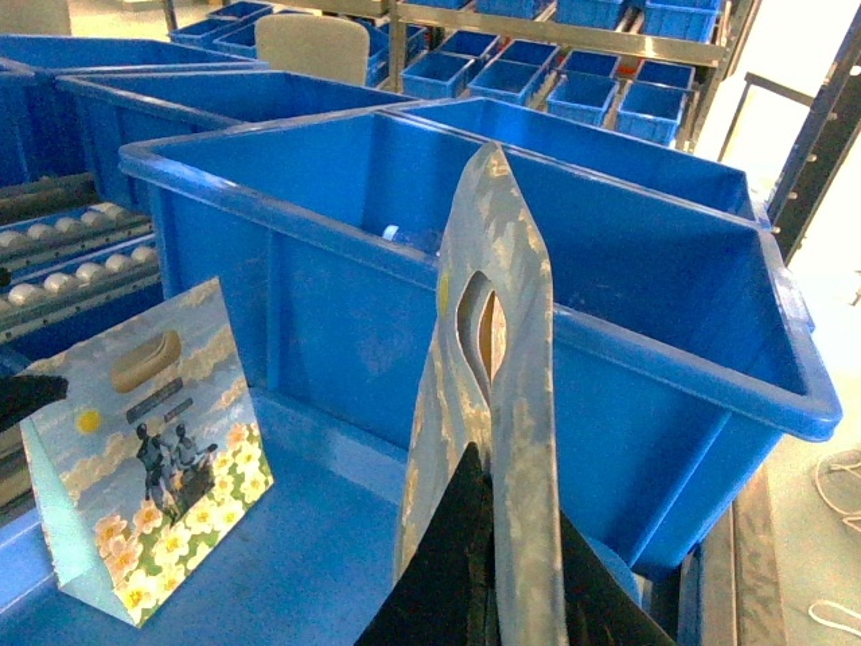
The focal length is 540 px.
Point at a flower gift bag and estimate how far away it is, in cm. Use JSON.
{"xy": [148, 460], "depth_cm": 28.6}
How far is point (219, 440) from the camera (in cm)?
33.5
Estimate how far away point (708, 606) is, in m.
0.327
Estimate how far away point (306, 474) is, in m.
0.397
